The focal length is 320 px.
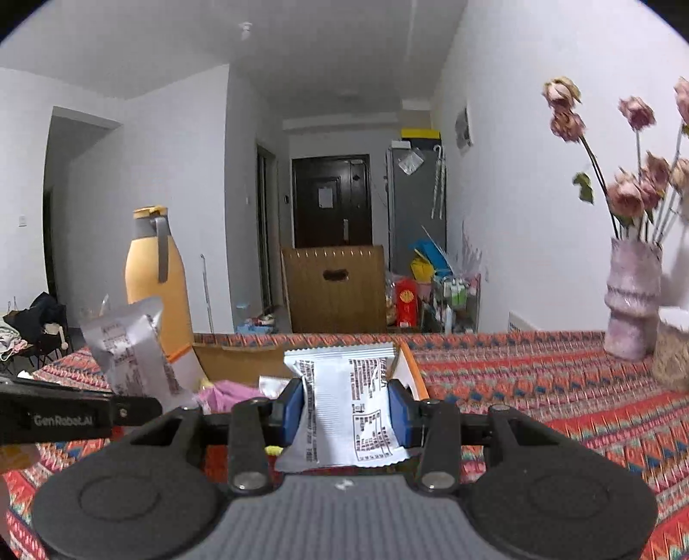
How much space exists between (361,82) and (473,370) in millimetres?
3551

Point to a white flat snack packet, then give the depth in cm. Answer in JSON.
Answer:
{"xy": [351, 412], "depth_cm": 13.3}

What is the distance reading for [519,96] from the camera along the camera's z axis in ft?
3.357

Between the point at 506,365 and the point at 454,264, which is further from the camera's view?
the point at 454,264

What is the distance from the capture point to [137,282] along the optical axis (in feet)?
1.734

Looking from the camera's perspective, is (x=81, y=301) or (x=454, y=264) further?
(x=81, y=301)

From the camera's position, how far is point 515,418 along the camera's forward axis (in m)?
0.078

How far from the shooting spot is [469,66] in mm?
1534

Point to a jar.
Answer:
[672, 349]

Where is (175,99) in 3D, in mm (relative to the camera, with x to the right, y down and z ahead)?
(-1644, -2041, 2274)

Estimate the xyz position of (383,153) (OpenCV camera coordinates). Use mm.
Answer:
(543, -2281, 4253)

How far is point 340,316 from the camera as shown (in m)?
1.187

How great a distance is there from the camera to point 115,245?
2.672 m

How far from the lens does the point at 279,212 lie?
161.32 inches

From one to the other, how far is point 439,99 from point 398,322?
7.564 ft

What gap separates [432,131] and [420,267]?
1.452 metres

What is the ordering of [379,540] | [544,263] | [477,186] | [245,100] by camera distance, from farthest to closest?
[245,100], [477,186], [544,263], [379,540]

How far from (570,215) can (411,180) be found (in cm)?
212.6

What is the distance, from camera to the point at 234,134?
101.00 inches
